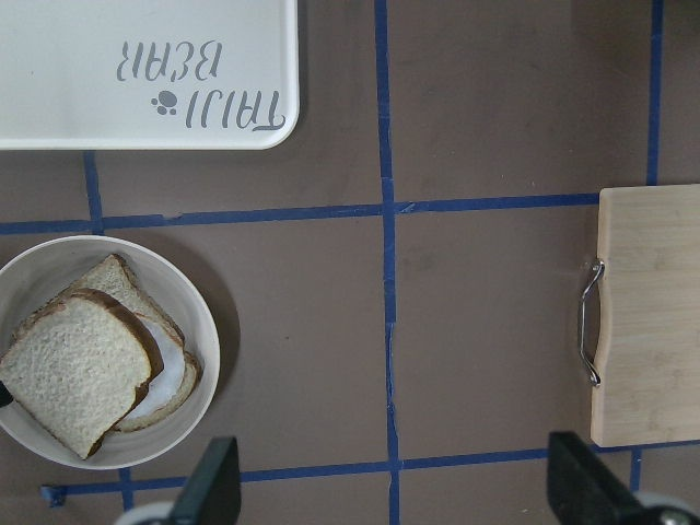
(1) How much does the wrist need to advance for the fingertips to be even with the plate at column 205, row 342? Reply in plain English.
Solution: The approach-axis offset between the TCP and the plate at column 205, row 342 is 0.273 metres.
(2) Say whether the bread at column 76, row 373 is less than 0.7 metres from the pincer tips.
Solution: yes
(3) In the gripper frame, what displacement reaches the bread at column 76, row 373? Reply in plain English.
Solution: In the end effector's own frame, reaching the bread at column 76, row 373 takes a move of 0.243 metres to the left, 0.063 metres down and 0.256 metres forward.
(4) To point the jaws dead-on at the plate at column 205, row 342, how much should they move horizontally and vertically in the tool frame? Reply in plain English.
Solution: In the gripper's frame, pointing the fingers straight at the plate at column 205, row 342 calls for a shift of 0.139 metres to the left and 0.042 metres down.
